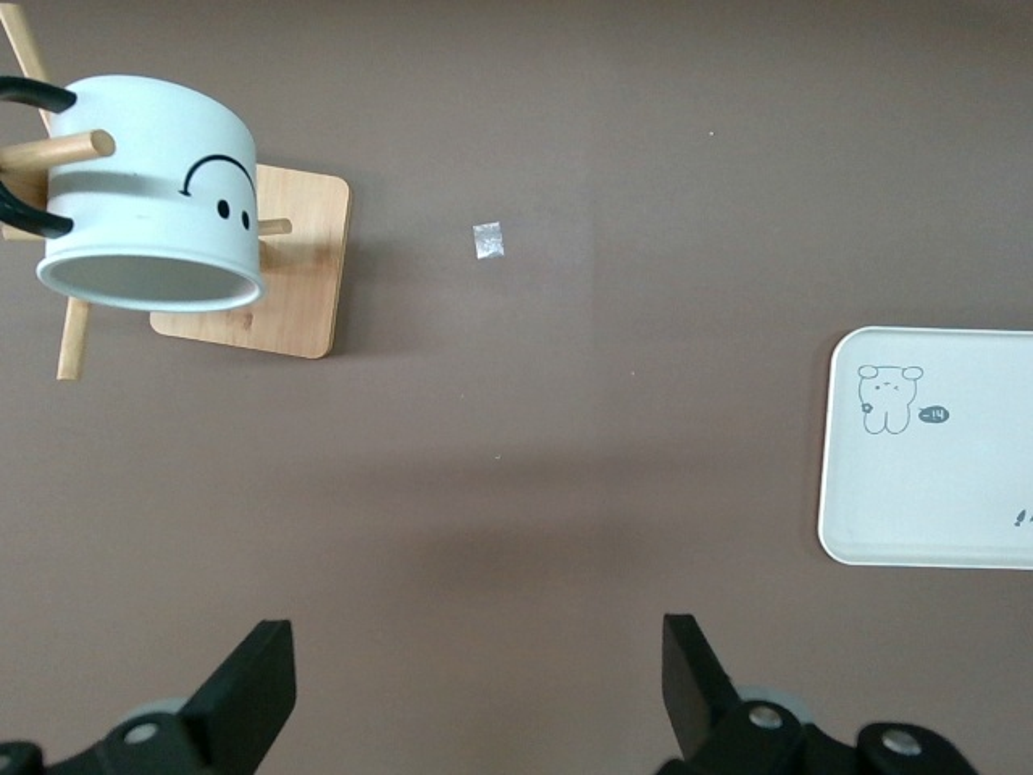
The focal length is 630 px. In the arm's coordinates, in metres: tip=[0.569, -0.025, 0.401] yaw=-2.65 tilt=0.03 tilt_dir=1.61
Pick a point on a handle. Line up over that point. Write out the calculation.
Handle: pixel (41, 96)
Where the gripper would land: (516, 412)
Error right in the image ~ -0.188 m
Error up in the image ~ 0.179 m
Image right, in the arm's axes = (cos(yaw), sin(yaw)) = (cos(-2.65), sin(-2.65)) = (-0.882, -0.472)
Image up, in the arm's axes = (-sin(yaw), cos(yaw)) = (0.472, -0.882)
Move = error right * image right + error up * image up = -0.188 * (-0.882, -0.472) + 0.179 * (0.472, -0.882) = (0.250, -0.069) m
Goal = tip + move = (0.569, -0.025) + (0.250, -0.069) = (0.819, -0.094) m
Length of the move = sqrt(0.250**2 + (-0.069)**2) = 0.259 m
Already lined up (within 0.02 m)? 0.259 >= 0.02, so no
